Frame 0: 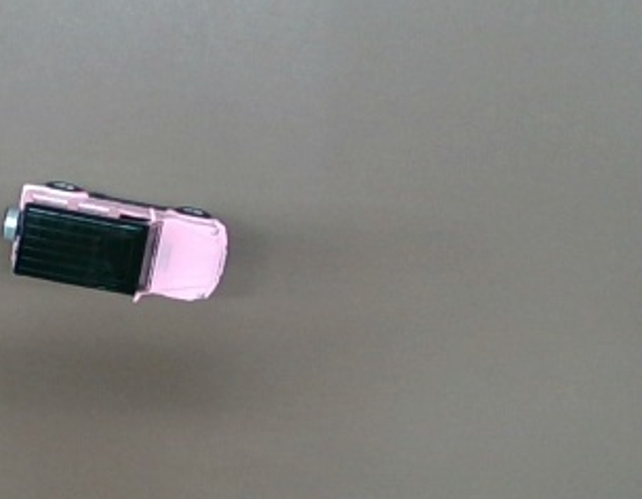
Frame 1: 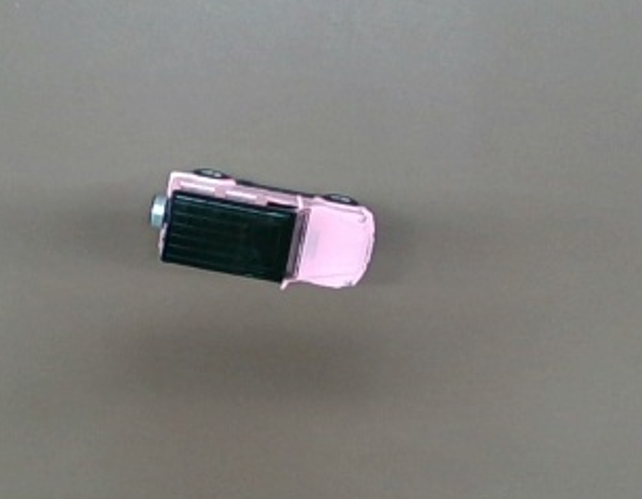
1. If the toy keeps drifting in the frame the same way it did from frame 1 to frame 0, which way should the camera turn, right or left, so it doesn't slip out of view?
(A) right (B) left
B
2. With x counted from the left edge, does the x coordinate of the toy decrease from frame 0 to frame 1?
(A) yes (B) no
B
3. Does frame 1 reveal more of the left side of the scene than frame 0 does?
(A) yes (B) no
A
